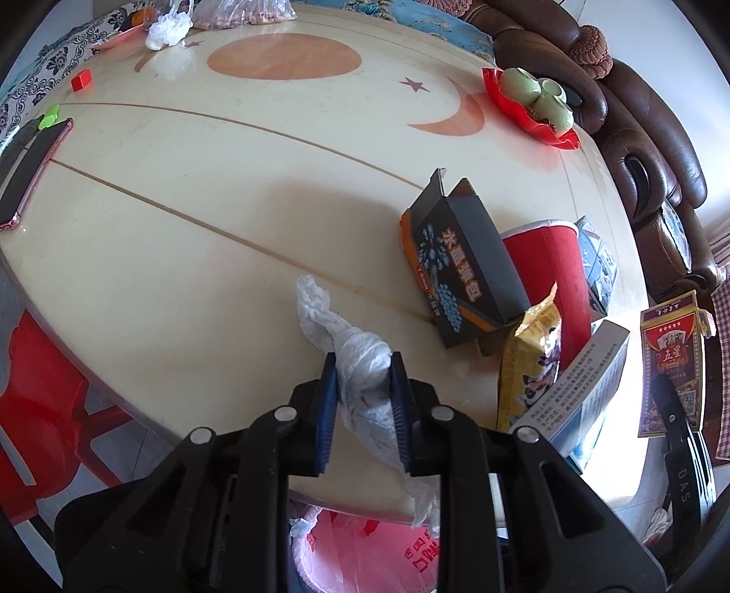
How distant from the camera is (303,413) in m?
0.08

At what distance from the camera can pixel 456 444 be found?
6.3cm

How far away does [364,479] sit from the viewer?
4.83 inches

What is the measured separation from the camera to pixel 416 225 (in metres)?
0.16

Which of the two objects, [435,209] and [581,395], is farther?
[435,209]

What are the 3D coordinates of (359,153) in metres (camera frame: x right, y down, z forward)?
(-0.004, -0.109, 0.200)

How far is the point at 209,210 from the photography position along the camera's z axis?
15.4cm

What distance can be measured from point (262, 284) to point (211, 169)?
0.333 feet

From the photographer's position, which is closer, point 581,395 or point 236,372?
point 581,395

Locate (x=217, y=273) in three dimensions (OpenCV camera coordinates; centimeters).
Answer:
(-8.3, -1.1, 14.3)

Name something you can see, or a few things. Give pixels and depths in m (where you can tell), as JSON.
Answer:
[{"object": "dark cardboard box", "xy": [461, 265], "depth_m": 0.129}, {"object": "phone", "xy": [32, 174]}, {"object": "pink plastic bag", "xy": [365, 557]}, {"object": "yellow snack wrapper", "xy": [532, 361], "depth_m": 0.100}, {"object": "cream table", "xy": [192, 219], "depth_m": 0.149}]

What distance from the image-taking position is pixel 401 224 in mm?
179

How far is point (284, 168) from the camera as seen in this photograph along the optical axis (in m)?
0.18

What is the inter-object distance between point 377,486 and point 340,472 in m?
0.02

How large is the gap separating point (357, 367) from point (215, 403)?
0.260 feet

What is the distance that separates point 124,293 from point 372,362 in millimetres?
151

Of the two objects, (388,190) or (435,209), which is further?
(388,190)

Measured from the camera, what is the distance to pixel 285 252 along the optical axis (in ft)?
0.51
